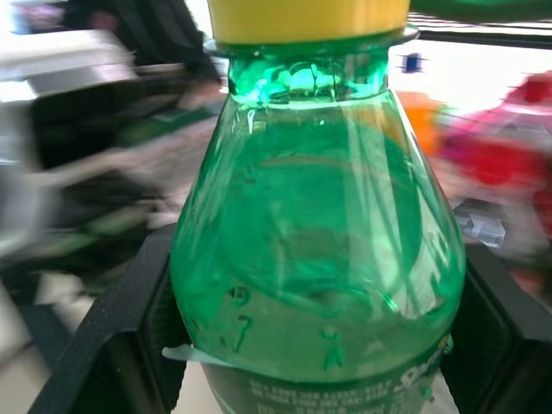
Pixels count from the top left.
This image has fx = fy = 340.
the surface at (165, 394) distance from lens: 65mm
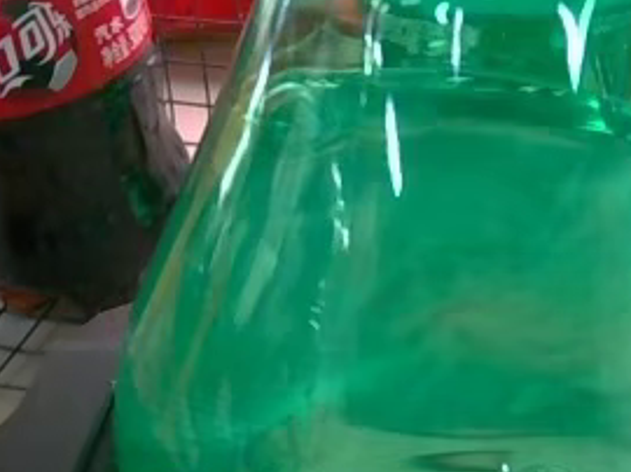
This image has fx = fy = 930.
the surface at (143, 52) distance from lens: 231mm
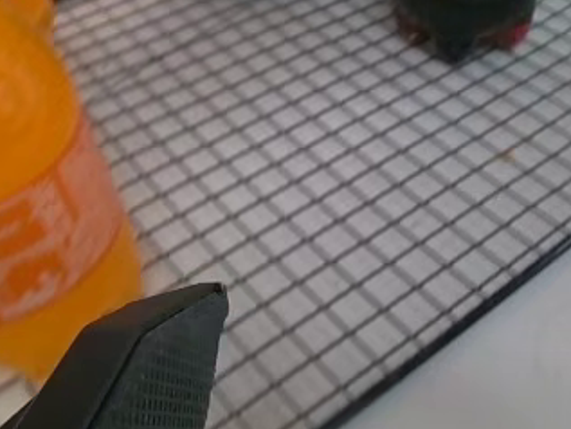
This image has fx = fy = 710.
the surface at (314, 103) distance from lens: 277mm
